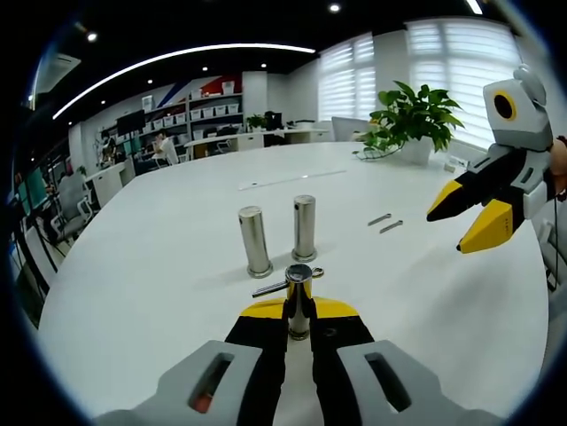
1. Is the surface at (201, 98) nearer the camera than the surface at (377, 112), or is it the reverse?
the surface at (377, 112)
2. Is the surface at (337, 87) nearer the camera than the surface at (161, 193), or is it the reverse?
the surface at (161, 193)
3. Is the surface at (352, 59) nearer the camera than the surface at (179, 172), or is it the reverse?
the surface at (179, 172)
